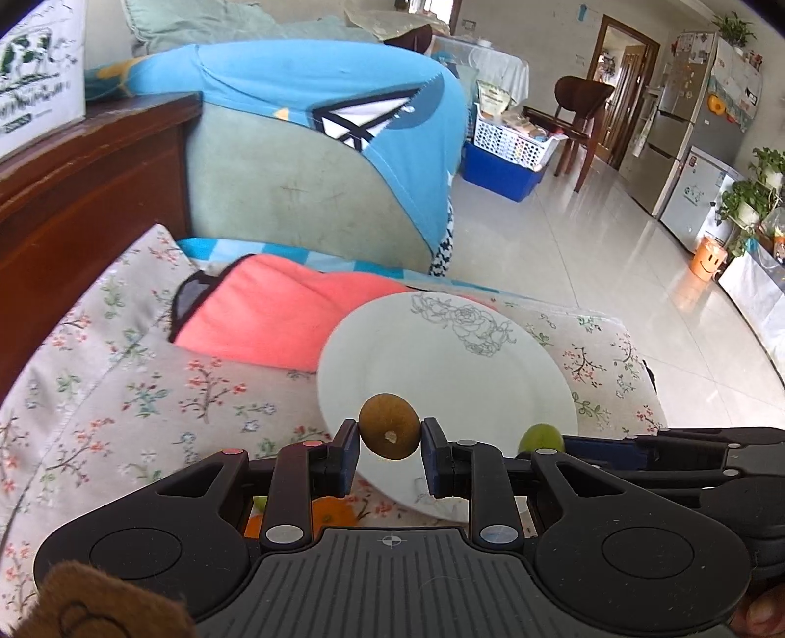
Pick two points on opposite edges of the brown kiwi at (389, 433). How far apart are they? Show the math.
Real size ≈ 2.6 cm
Endpoints: (389, 393), (389, 459)
Apparent size = 459 - 393 = 66 px
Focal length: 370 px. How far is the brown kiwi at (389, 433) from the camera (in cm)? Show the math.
Distance from the camera = focal length * real size / apparent size = 370 * 2.6 / 66 = 14.6 cm
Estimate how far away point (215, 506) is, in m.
0.066
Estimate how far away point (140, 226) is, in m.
0.308
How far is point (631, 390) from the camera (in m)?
0.326
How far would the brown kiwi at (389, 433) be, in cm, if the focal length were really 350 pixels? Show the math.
Distance from the camera = focal length * real size / apparent size = 350 * 2.6 / 66 = 13.8 cm
